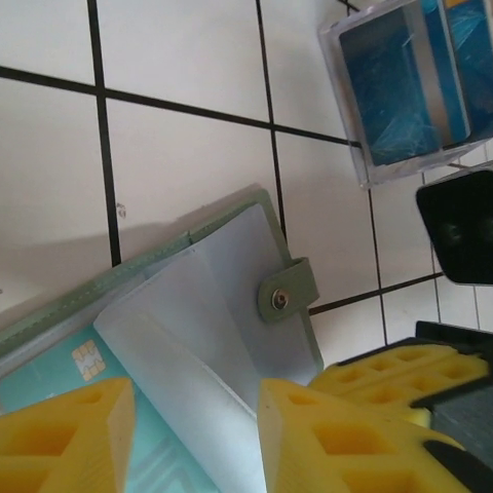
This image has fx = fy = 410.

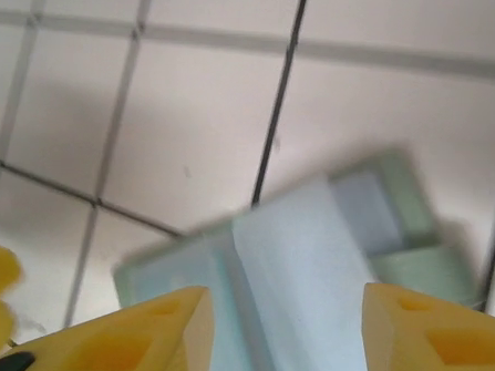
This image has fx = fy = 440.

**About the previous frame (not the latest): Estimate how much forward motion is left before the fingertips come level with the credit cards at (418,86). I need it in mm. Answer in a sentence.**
The approach depth from the fingertips to the credit cards at (418,86) is about 192 millimetres.

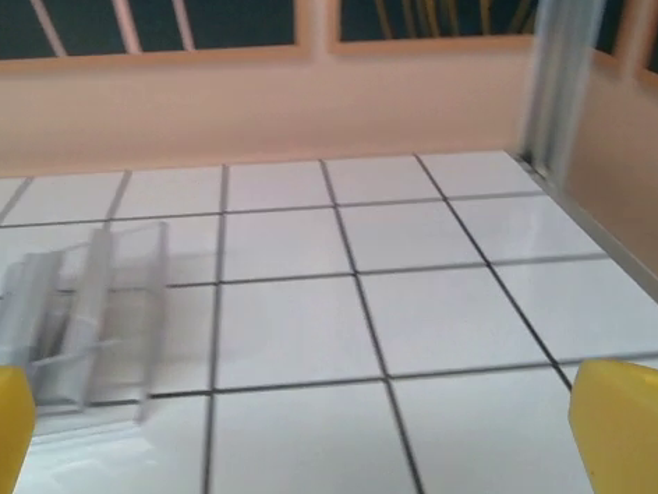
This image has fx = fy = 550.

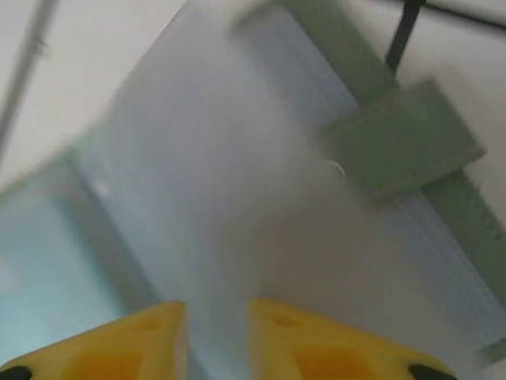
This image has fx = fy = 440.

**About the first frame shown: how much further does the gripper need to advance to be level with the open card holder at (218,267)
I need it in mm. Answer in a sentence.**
Only counting the approach direction, the open card holder at (218,267) is forward of the fingertip plane by 88 millimetres.

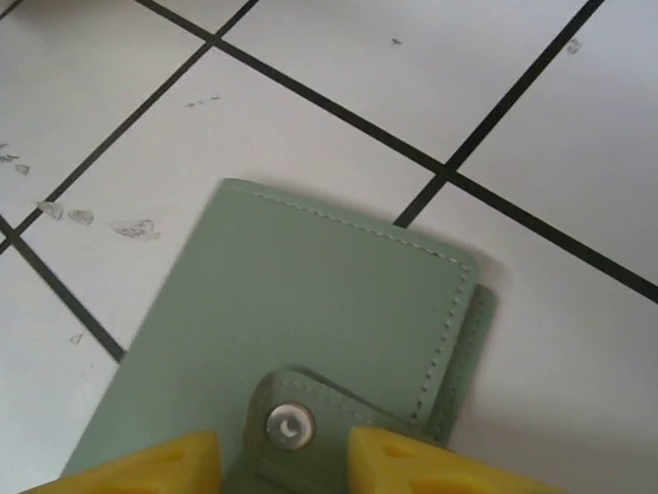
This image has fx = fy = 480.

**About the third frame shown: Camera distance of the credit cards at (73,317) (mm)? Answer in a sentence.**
The distance between the lens and the credit cards at (73,317) is 272 millimetres.

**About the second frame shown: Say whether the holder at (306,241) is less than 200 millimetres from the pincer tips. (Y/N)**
Y

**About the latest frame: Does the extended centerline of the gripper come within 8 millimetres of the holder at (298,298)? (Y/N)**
N

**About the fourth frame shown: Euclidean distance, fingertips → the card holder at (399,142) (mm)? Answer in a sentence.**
The straight-line distance between the gripper tips and the card holder at (399,142) is 64 millimetres.

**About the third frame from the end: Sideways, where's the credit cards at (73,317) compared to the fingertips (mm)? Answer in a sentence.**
The sideways correction needed to align the end effector with the credit cards at (73,317) is 109 millimetres left.

